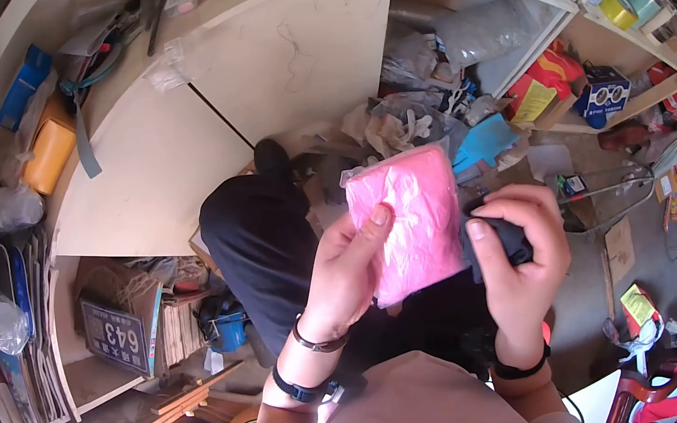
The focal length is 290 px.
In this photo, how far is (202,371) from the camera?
1.092 metres

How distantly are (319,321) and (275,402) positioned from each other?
0.187 meters

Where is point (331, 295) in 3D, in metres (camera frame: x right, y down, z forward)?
(-0.007, 0.068, 0.224)

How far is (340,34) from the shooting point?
509 millimetres

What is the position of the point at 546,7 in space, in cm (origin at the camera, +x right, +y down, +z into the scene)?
(47.7, -48.3, 40.2)

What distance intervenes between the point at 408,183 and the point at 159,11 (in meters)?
0.505

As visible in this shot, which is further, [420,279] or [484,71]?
[484,71]

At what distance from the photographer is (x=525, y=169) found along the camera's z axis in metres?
1.103

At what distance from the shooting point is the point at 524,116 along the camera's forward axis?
0.976 metres

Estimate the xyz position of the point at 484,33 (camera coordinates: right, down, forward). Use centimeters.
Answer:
(37.4, -47.0, 56.7)

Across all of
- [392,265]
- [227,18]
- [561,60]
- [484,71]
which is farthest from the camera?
[484,71]

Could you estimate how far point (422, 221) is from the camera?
221 mm

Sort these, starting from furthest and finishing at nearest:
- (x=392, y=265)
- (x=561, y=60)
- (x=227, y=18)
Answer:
(x=561, y=60) > (x=227, y=18) > (x=392, y=265)

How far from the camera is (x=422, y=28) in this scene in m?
0.700

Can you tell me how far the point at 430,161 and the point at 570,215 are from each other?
133.1 centimetres

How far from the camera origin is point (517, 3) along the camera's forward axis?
50.1 centimetres

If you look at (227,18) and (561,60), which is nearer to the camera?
(227,18)

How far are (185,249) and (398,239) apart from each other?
831mm

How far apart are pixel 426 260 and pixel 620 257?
1718 mm

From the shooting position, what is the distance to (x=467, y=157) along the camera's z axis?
792 millimetres

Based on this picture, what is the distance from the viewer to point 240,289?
0.394 m

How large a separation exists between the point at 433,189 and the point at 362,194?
55 mm
